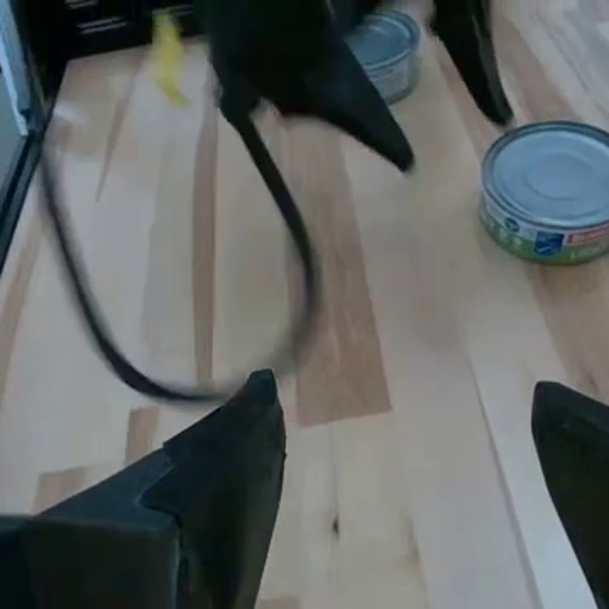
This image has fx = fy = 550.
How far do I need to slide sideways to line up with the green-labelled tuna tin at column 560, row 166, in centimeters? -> I'd say 9.8cm right.
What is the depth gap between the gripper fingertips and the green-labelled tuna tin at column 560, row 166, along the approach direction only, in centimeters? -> Around 21.8cm to go.
